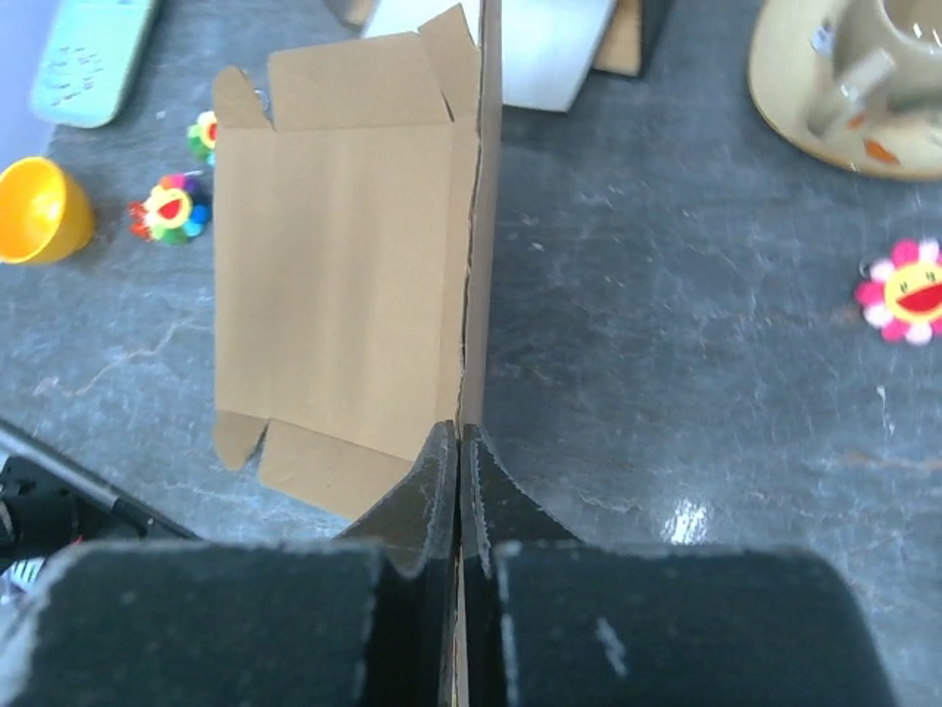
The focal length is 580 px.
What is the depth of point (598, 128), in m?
0.474
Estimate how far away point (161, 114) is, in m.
0.622
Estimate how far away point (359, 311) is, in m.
0.416
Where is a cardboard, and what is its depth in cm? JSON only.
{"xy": [355, 206], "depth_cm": 40.5}
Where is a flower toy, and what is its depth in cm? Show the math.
Location: (901, 298)
Edge pixels: (898, 243), (898, 340)
Apparent size = 340 - 243 = 97 px
Actual size ~ 6.5 cm
Depth = focal length * actual size / apparent size = 580 * 6.5 / 97 = 38.9 cm
